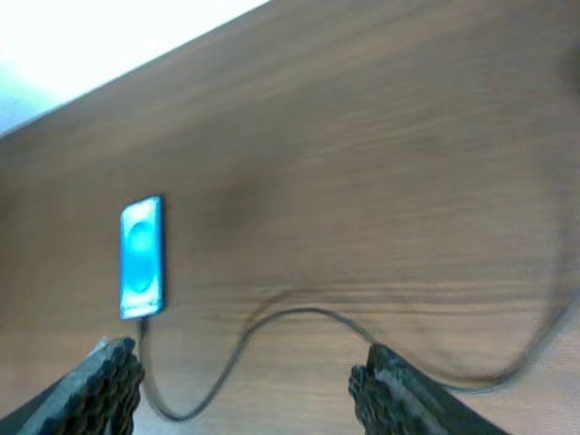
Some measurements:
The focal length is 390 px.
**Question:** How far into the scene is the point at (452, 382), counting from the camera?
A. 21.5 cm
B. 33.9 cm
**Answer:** B

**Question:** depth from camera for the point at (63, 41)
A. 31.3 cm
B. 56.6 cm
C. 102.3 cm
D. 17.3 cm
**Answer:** B

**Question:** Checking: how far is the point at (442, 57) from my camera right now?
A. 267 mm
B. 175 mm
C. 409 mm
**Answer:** C

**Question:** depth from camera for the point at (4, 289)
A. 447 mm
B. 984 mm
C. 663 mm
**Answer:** C

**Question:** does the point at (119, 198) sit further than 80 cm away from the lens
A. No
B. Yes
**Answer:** A

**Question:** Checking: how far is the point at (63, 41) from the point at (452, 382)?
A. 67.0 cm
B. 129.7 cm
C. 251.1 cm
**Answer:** A

